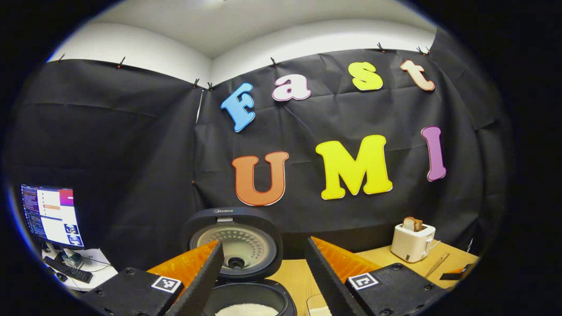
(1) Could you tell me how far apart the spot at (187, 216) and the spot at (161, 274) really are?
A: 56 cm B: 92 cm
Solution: B: 92 cm
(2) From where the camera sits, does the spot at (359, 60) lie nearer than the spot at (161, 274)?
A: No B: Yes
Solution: A: No
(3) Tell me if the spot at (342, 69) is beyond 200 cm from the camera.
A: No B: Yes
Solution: A: No
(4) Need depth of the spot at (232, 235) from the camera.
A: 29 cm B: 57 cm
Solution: A: 29 cm
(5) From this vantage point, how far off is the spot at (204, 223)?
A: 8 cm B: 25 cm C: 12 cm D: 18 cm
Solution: B: 25 cm
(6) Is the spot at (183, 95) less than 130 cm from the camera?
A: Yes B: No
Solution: A: Yes
